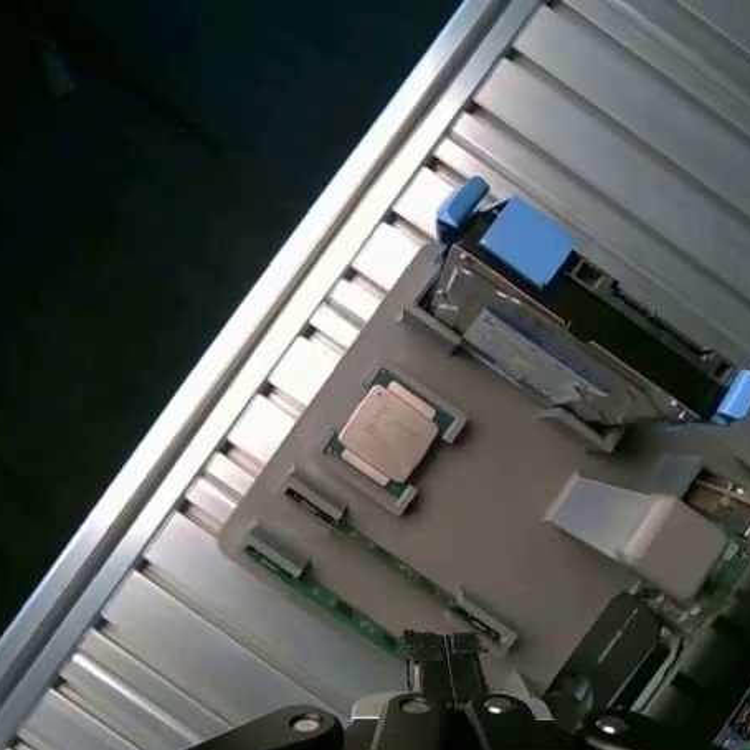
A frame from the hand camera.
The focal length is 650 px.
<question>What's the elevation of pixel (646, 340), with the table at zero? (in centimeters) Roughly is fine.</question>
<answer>15</answer>
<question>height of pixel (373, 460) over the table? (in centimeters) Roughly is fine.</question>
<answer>2</answer>
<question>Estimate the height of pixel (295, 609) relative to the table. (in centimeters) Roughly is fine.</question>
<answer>0</answer>
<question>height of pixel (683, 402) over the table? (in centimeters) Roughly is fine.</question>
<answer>15</answer>
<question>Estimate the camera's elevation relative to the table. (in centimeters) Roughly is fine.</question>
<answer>36</answer>
